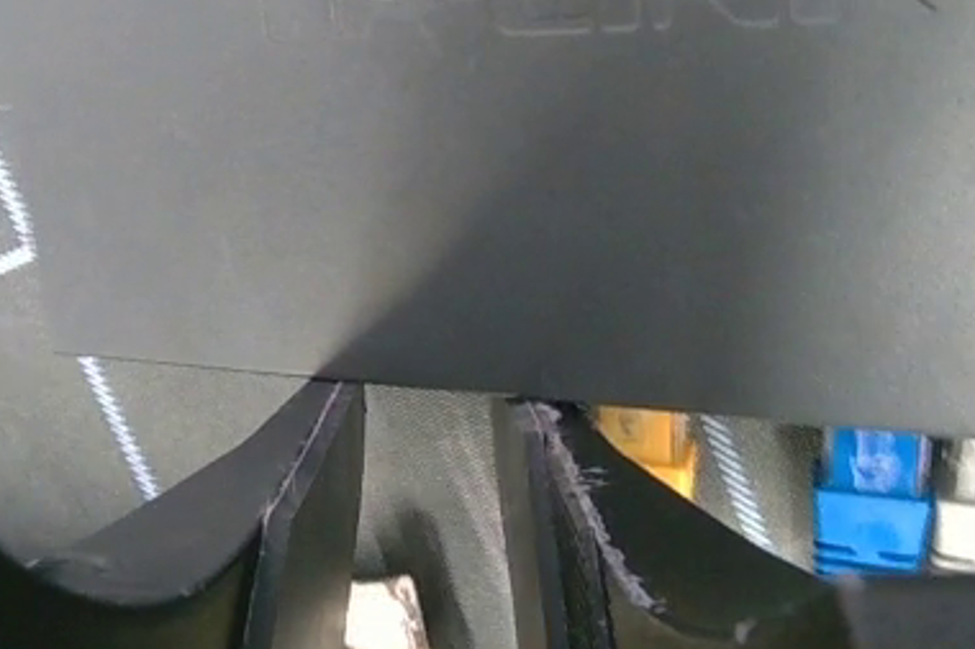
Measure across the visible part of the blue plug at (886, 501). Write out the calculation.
True span ≈ 1.4 cm
Endpoints: (814, 501), (932, 501)
Apparent span = 932 - 814 = 118 px
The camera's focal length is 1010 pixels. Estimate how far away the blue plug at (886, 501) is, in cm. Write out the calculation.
Distance from the camera = focal length · true span / apparent span = 1010 · 1.4 / 118 = 12.0 cm
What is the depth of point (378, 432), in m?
0.164
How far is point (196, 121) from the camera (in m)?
0.130
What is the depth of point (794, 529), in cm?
14.2
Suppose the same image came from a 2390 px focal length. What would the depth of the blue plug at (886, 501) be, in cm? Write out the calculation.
Distance from the camera = focal length · true span / apparent span = 2390 · 1.4 / 118 = 28.4 cm
